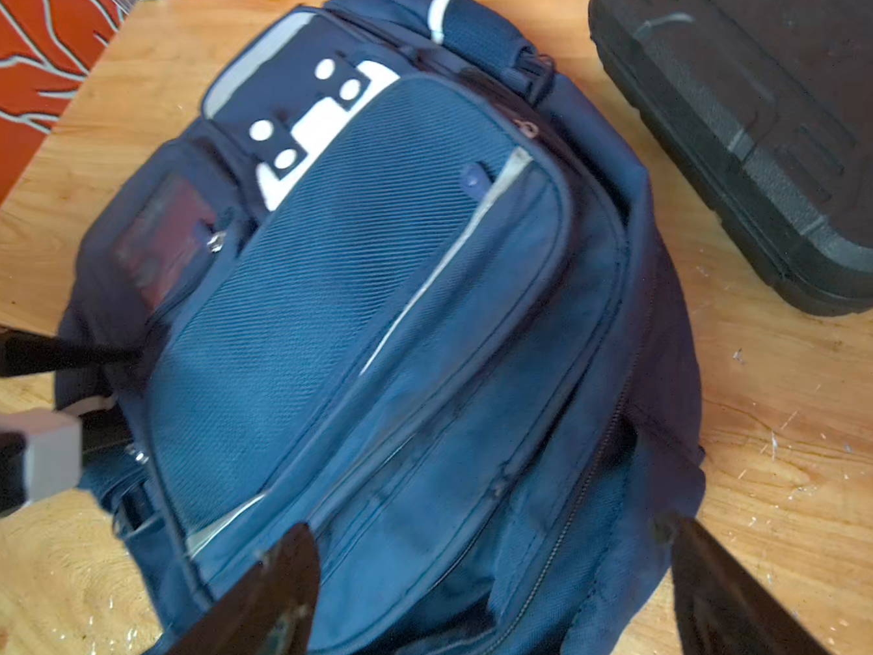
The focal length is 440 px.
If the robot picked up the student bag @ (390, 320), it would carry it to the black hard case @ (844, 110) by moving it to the right in the frame.
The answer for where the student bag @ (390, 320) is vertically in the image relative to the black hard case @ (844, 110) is down.
